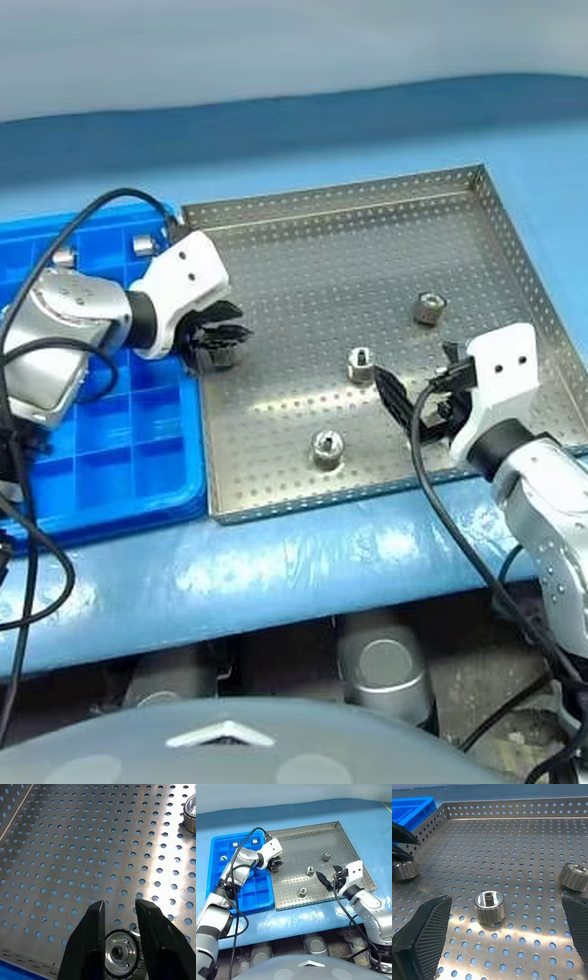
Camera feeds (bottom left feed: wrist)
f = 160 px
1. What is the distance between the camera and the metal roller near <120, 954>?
roughly 0.127 meters
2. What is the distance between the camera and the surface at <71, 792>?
roughly 0.254 meters
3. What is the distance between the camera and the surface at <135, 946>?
roughly 0.127 meters
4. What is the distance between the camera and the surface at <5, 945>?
roughly 0.178 meters
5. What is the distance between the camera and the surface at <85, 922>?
roughly 0.078 meters
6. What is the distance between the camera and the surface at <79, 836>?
roughly 0.215 meters
